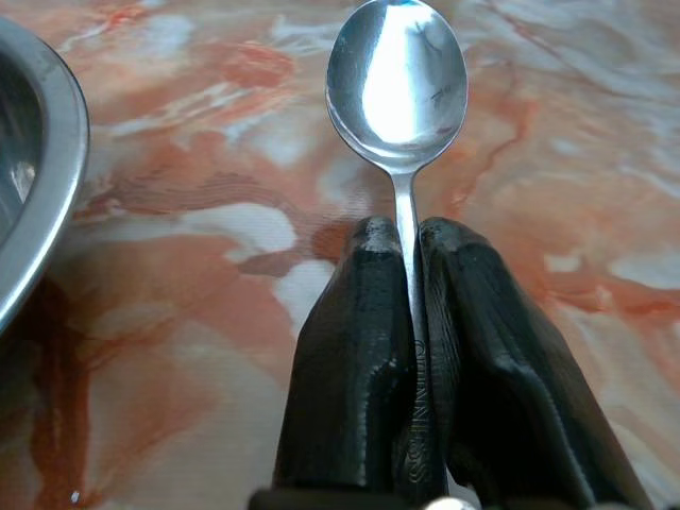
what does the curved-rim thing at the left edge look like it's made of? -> shiny metal, maybe stainless steel
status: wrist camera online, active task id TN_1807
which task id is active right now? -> the active task id is TN_1807.
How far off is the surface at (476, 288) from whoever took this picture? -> 6.7 cm.
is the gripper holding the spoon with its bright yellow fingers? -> the fingers holding the spoon are actually black, not yellow.
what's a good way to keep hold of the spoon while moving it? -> keep a steady pinch on its thin handle so it doesn't twist or slip.
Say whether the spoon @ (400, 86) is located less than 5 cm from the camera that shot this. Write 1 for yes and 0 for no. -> 0
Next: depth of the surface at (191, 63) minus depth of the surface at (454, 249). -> 11.6 cm.
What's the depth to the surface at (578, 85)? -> 22.2 cm.
